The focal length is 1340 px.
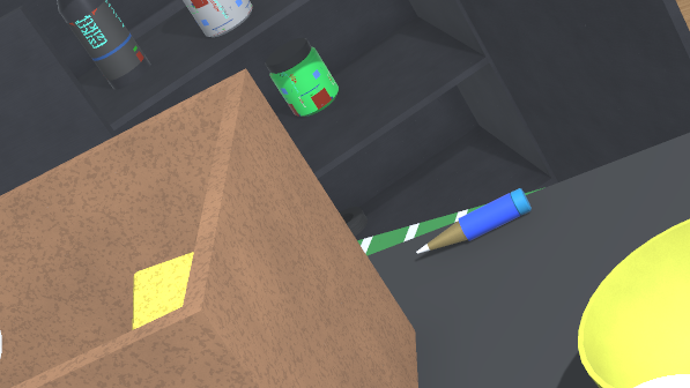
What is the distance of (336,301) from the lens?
77.0 centimetres

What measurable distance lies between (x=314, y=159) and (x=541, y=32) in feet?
1.21

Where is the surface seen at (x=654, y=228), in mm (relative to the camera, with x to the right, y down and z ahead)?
(199, 22, 857)

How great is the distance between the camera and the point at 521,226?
0.94m

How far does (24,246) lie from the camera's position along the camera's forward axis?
861 millimetres

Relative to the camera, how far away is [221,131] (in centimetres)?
74.7

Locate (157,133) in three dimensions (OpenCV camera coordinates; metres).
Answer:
(-0.115, -0.037, 0.821)

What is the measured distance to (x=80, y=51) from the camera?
1.94 metres

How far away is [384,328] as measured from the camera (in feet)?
2.74

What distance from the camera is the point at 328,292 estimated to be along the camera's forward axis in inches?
30.08

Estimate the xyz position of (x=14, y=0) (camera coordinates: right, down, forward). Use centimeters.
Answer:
(-46.5, -27.2, 189.2)

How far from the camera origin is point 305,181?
82.1 centimetres

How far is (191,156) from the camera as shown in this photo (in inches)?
32.60
